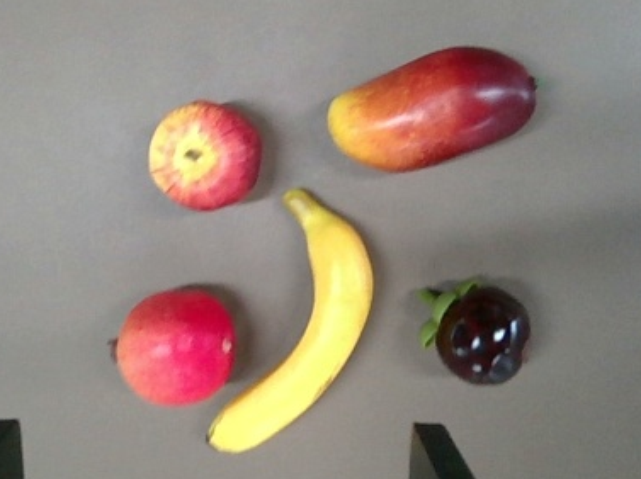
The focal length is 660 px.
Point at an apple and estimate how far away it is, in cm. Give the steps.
Location: (204, 145)
Edge pixels: (152, 142), (259, 169)
Apparent size = sqrt((259 - 152)^2 + (169 - 142)^2) = 110 px
Real size ≈ 6.8 cm
Distance = focal length * real size / apparent size = 660 * 6.8 / 110 = 40.8 cm
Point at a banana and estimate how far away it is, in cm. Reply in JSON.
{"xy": [291, 388], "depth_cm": 43.5}
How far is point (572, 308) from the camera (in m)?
0.43
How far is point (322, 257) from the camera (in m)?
0.43
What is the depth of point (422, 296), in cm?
44.1
